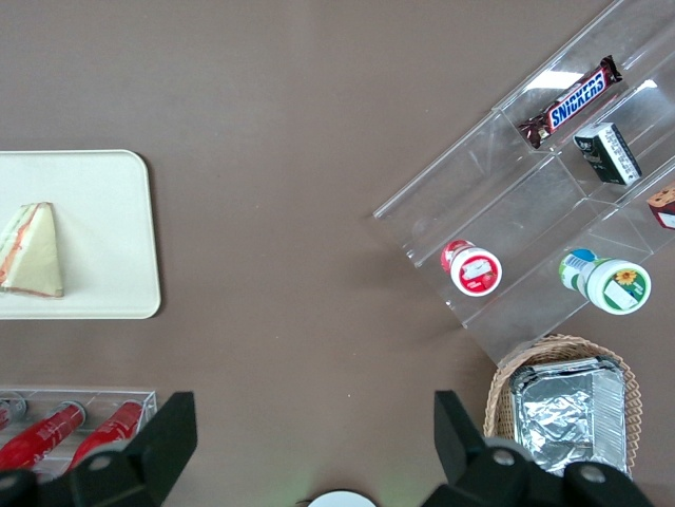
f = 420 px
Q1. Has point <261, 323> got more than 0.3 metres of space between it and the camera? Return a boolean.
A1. true

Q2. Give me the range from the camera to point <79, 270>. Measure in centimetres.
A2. The depth is 64.7 centimetres.

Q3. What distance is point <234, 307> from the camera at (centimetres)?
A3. It's 65.2 centimetres away.

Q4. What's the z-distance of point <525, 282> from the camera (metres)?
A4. It's roughly 0.596 metres from the lens.

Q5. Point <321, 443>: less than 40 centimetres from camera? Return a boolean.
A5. false

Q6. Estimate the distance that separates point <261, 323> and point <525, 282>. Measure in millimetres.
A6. Roughly 399 millimetres in a straight line.

